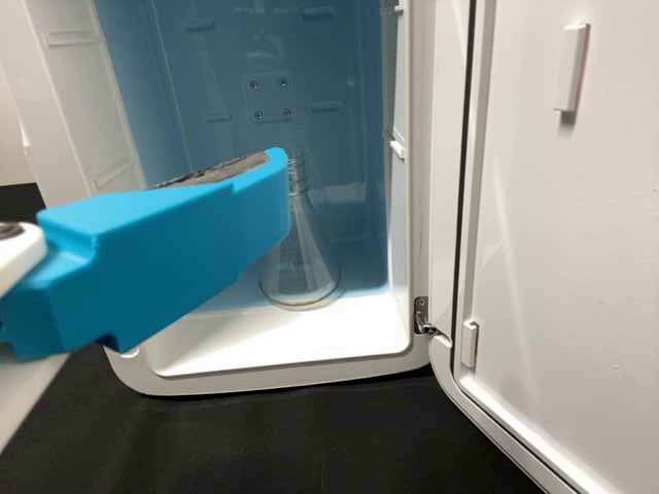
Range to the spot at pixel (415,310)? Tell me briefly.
0.349 metres or so.
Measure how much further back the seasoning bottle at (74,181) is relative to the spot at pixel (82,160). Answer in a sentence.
The camera can't see the seasoning bottle from here.
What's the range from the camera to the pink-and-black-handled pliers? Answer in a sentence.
I can't see the pink-and-black-handled pliers here.
